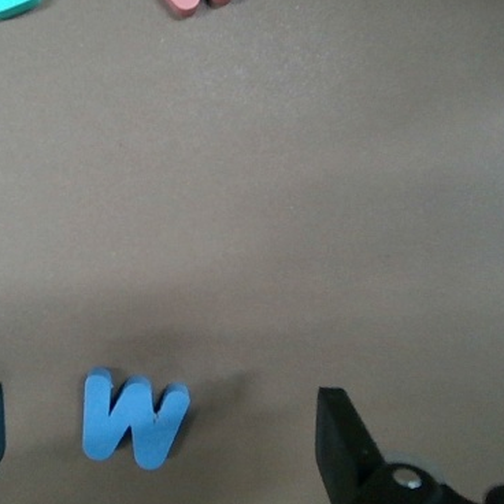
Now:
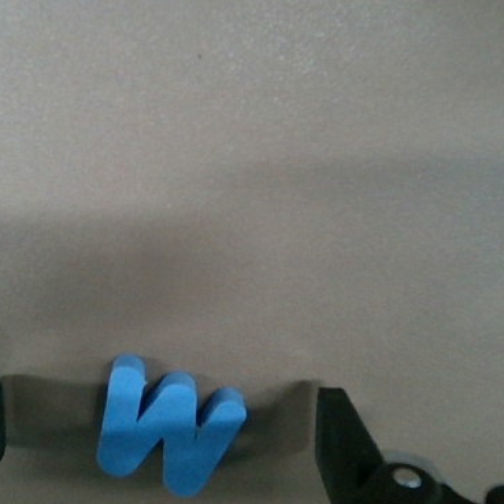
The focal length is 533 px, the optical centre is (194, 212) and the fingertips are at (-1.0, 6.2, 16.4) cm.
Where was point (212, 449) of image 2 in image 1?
[168, 429]
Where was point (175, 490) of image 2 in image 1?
[145, 465]
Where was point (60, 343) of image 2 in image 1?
[48, 365]
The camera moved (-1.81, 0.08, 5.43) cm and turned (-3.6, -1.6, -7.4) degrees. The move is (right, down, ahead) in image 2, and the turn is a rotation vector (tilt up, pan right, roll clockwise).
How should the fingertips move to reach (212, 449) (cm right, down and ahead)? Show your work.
In image 1: (168, 429)
Lens distortion: small
With the camera's turn undone = (168, 429) rotated by (3.6, 1.6, 7.4) degrees = (158, 387)
Shift in y = 387 - 449 = -62 px
Pixels from centre = 387 - 212 = 175 px
Depth = (focal length × move down - pixels from centre × move ahead) / shift = (533 × 0.08 - 175 × 5.43) / (-62) = (42.64 - 950.25) / (-62) = -907.61 / (-62) = 14.6 cm
Right of the camera = (x - centre x) × depth / focal length = (212 - 194) × 14.6 / 533 = 0.5 cm
Down from the camera = (y - centre y) × depth / focal length = (449 - 212) × 14.6 / 533 = 6.5 cm
From the fingertips = (right, down, depth) - fingertips = (0.5, 6.5, 14.6) - (-1.0, 6.2, 16.4) = (1.5, 0.3, -1.8) cm
Between the fingers? yes
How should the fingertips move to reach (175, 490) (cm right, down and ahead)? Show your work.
In image 1: (145, 465)
Lens distortion: small
With the camera's turn undone = (145, 465) rotated by (3.6, 1.6, 7.4) degrees = (132, 417)
Shift in y = 417 - 490 = -73 px
Pixels from centre = 417 - 212 = 205 px
Depth = (focal length × move down - pixels from centre × move ahead) / shift = (533 × 0.08 - 205 × 5.43) / (-73) = (42.64 - 1113.15) / (-73) = -1070.51 / (-73) = 14.7 cm
Right of the camera = (x - centre x) × depth / focal length = (175 - 194) × 14.7 / 533 = -0.5 cm
Down from the camera = (y - centre y) × depth / focal length = (490 - 212) × 14.7 / 533 = 7.7 cm
From the fingertips = (right, down, depth) - fingertips = (-0.5, 7.7, 14.7) - (-1.0, 6.2, 16.4) = (0.5, 1.5, -1.7) cm
Between the fingers? maybe
